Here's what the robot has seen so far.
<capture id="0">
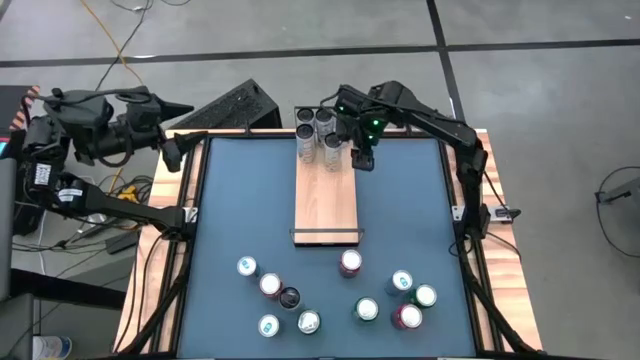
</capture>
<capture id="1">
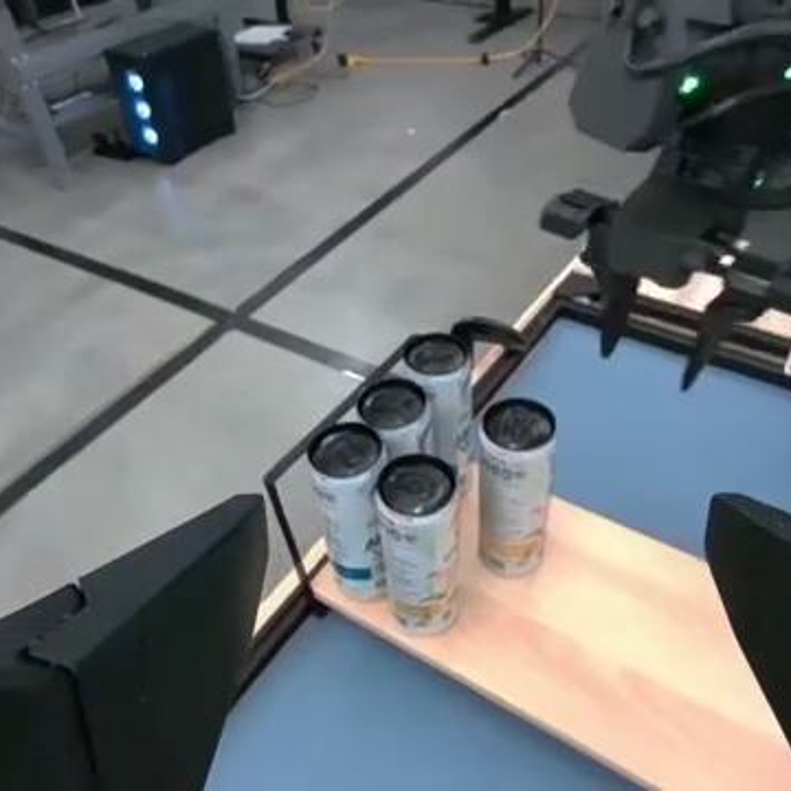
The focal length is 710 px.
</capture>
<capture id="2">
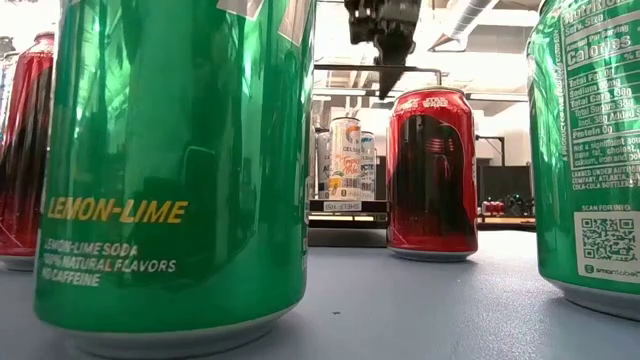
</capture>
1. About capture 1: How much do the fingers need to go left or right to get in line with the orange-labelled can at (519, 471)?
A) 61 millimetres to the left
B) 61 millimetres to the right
B)
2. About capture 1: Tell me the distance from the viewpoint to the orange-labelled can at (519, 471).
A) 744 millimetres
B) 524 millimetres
B)
